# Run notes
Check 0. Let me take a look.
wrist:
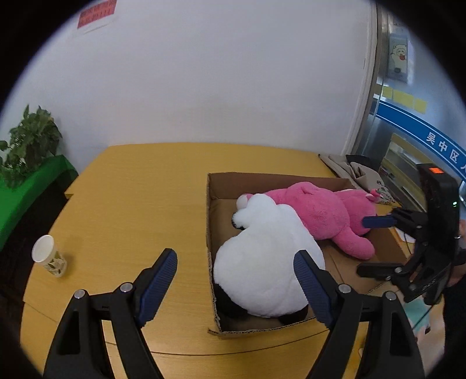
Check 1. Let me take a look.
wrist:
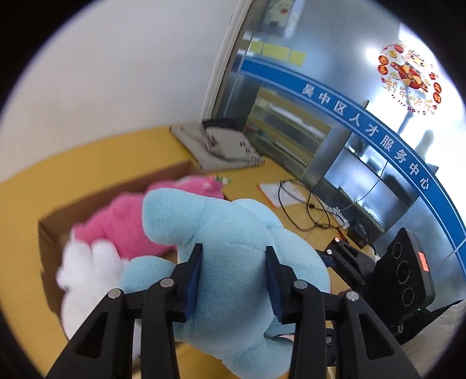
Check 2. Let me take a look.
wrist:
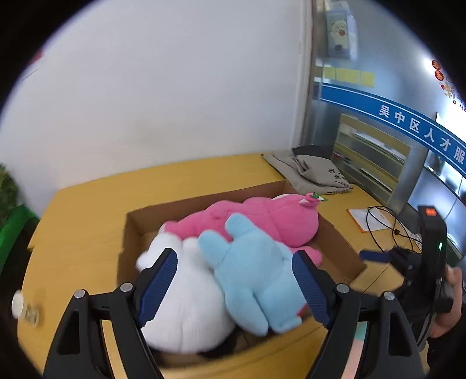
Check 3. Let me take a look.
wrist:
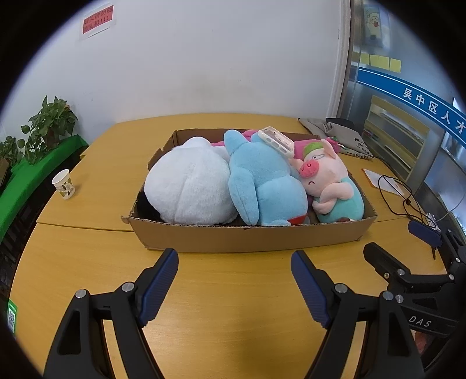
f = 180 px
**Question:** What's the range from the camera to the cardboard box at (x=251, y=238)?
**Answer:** The camera is 0.240 m from the cardboard box at (x=251, y=238).

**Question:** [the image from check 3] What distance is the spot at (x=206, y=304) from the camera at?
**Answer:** About 0.215 m.

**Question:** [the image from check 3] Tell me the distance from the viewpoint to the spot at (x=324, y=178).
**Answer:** Close to 0.261 m.

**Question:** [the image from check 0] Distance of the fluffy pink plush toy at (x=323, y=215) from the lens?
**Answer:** 0.331 m, roughly.

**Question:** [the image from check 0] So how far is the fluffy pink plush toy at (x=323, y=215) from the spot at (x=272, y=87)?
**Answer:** They're about 0.571 m apart.

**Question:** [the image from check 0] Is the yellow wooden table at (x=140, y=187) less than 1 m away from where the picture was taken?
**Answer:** Yes

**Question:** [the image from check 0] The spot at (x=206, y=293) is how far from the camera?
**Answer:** It's about 0.287 m away.

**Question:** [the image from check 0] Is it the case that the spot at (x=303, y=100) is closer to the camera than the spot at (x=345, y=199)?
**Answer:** No

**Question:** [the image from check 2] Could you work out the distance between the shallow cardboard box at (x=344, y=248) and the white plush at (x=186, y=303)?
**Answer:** My estimate is 0.333 m.

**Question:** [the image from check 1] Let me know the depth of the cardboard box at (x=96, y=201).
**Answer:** 0.300 m or so.

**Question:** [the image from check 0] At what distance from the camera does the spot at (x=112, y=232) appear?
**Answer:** Depth: 0.343 m.

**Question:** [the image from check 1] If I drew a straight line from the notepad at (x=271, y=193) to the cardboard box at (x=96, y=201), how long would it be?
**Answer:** That's roughly 0.534 m.

